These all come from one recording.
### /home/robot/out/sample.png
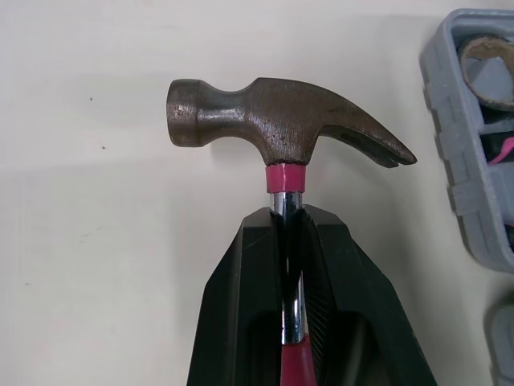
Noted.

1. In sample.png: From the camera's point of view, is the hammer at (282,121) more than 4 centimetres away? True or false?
true
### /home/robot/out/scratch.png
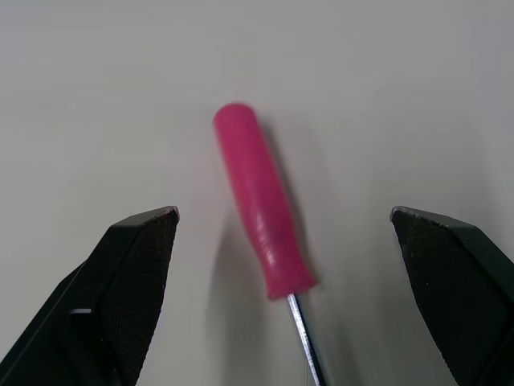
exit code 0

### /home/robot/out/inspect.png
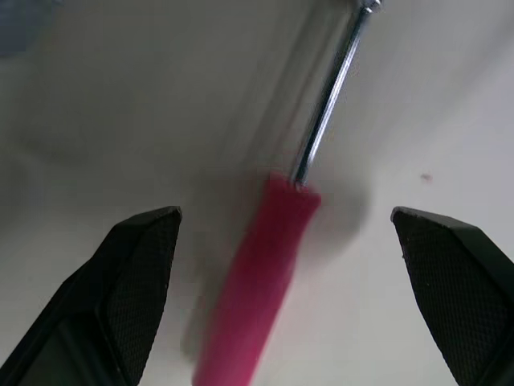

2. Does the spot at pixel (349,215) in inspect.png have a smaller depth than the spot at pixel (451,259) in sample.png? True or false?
true
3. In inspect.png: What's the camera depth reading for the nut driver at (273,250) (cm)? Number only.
10.4
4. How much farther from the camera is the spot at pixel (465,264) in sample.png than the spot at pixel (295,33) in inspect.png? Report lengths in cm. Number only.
3.8
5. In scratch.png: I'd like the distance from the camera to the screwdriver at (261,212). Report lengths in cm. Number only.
11.7
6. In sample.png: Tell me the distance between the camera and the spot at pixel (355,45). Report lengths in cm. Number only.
15.1
